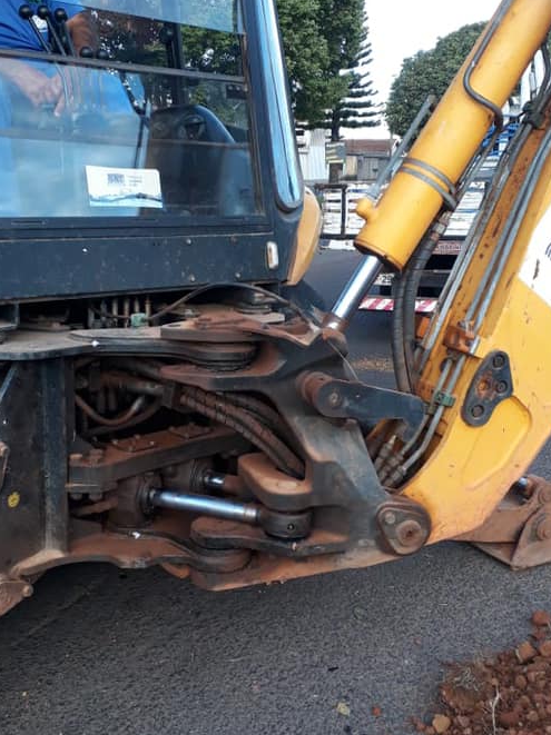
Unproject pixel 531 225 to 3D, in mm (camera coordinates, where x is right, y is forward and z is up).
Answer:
(841, 2528, 469)

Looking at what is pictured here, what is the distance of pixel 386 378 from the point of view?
6.01 metres

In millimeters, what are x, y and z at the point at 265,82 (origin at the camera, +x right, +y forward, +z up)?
(-34, 2551, 956)

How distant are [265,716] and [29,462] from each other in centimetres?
113

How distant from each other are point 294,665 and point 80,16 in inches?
88.5

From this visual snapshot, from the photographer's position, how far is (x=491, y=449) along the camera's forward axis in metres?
2.61

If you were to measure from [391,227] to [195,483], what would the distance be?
1.09 metres

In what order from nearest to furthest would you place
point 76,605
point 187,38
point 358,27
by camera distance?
point 187,38 → point 76,605 → point 358,27

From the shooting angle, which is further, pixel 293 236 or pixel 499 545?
pixel 499 545

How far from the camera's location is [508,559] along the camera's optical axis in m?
3.24

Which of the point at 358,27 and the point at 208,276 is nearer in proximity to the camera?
the point at 208,276

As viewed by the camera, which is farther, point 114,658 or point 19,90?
point 114,658

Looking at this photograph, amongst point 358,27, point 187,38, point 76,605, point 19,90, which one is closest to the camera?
point 19,90

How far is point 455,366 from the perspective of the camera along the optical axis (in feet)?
8.61

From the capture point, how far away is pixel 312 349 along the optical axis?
2.19 meters

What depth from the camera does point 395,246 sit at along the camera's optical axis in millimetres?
2616

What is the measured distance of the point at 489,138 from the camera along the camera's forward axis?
2.76m

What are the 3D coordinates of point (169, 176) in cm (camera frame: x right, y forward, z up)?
(-33, 239, 60)

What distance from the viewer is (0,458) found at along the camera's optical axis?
199 centimetres

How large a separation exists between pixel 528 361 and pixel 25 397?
162 cm

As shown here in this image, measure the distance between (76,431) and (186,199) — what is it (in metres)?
0.81

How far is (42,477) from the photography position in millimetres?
2147

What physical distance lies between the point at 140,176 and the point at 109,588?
5.57 feet
